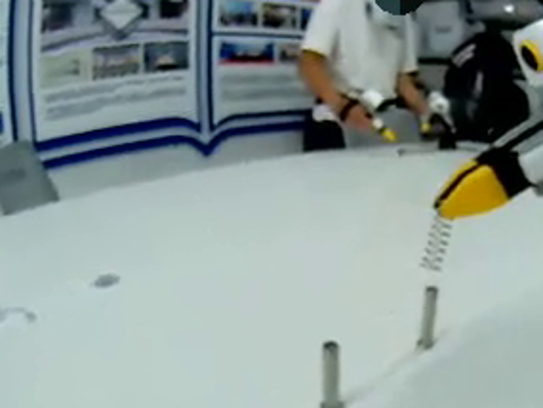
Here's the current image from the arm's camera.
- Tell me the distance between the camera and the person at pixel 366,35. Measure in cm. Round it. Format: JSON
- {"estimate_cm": 140}
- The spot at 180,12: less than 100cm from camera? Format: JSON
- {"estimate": false}
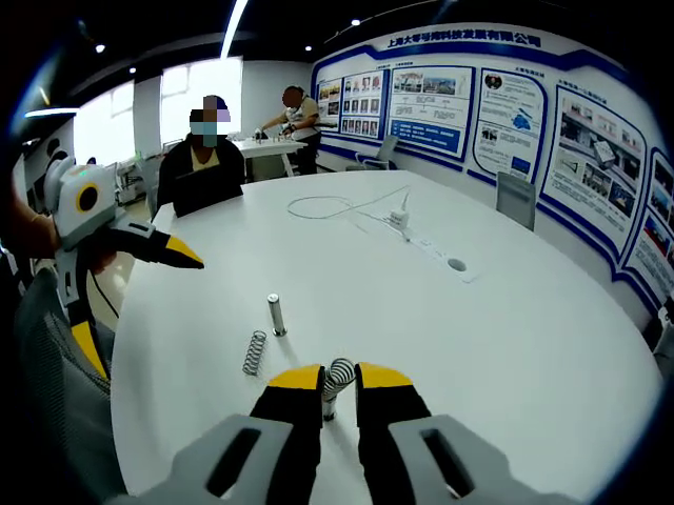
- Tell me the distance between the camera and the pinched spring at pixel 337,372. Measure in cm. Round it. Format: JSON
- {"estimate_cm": 11}
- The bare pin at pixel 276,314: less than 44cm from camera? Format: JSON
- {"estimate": true}
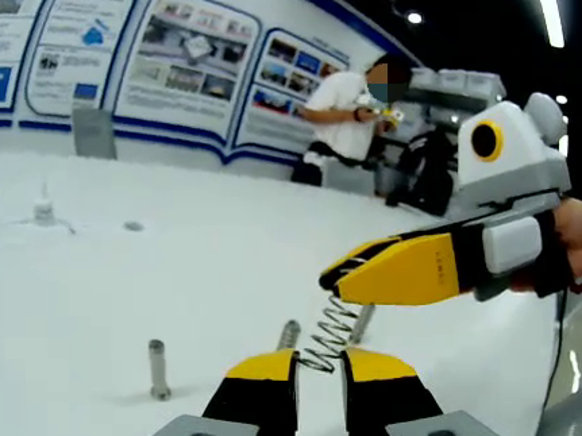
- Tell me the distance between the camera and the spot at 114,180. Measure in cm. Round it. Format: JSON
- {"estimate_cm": 66}
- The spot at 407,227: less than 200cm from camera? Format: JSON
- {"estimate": true}
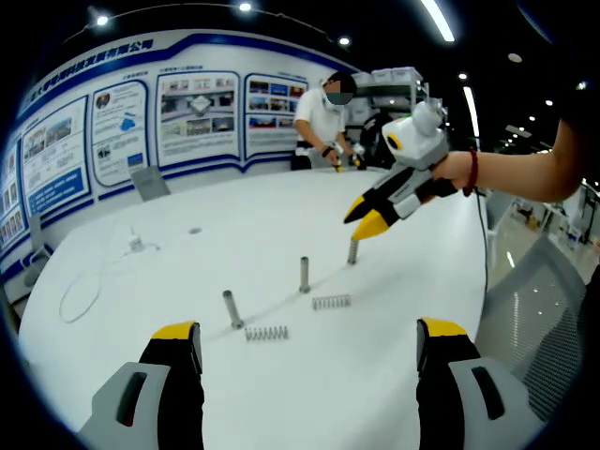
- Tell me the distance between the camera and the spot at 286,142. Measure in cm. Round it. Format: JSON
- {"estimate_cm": 251}
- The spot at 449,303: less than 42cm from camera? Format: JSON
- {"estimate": true}
